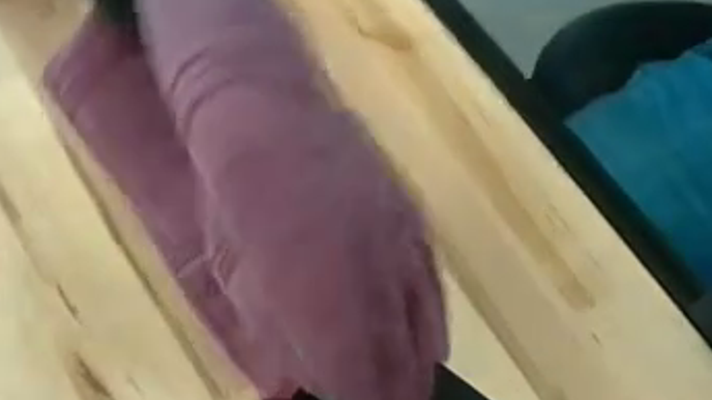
Depth estimate for the point at x=90, y=347, please.
About 285mm.
For this image, determine the depth of the point at x=392, y=131.
370mm from the camera.
What's the camera's distance to the point at x=475, y=34?
Roughly 415mm.
Estimate the camera's range to the point at x=590, y=139.
The camera is 574mm from the point at x=590, y=139.
As seen in the photo, which lies farther from the camera: the point at x=551, y=181 or the point at x=21, y=253?
I'd go with the point at x=551, y=181.
